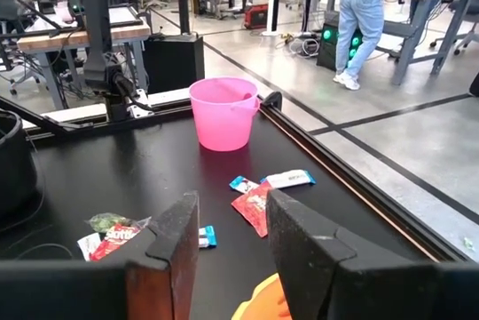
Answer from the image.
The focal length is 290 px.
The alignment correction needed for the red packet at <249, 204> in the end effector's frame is 6 centimetres to the right and 18 centimetres down.
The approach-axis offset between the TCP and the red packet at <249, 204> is 31 centimetres.
